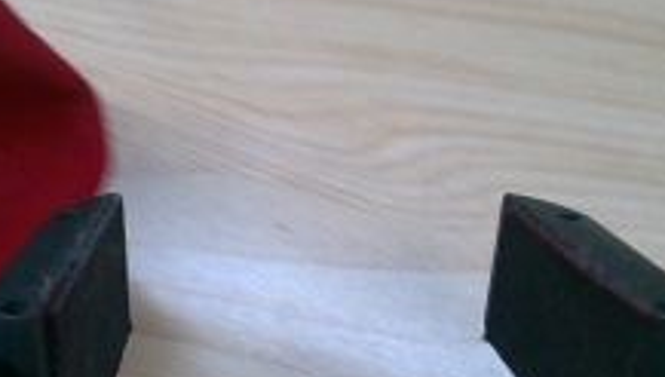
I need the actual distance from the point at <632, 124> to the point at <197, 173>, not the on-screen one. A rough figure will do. 11 centimeters
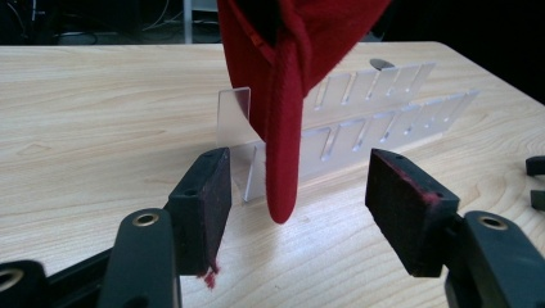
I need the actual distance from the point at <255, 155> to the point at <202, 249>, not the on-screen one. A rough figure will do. 13 centimeters
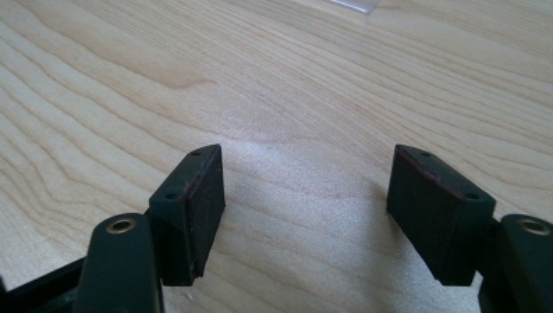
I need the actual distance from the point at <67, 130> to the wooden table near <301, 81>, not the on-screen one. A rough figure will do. 10 centimeters
